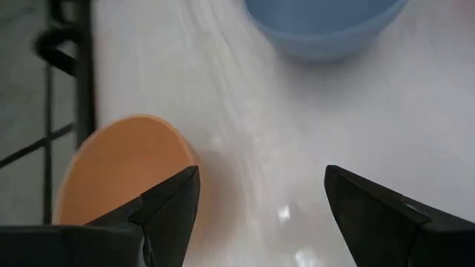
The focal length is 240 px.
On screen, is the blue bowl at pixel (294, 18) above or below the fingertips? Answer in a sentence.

The blue bowl at pixel (294, 18) appears above the fingertips in the image.

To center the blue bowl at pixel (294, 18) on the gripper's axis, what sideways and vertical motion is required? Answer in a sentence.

Translate 0.050 metres to the right and 0.088 metres up.

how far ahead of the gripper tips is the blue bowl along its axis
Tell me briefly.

Roughly 0.201 metres ahead of the tips.

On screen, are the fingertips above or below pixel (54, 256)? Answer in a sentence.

In the image, the fingertips are above pixel (54, 256).

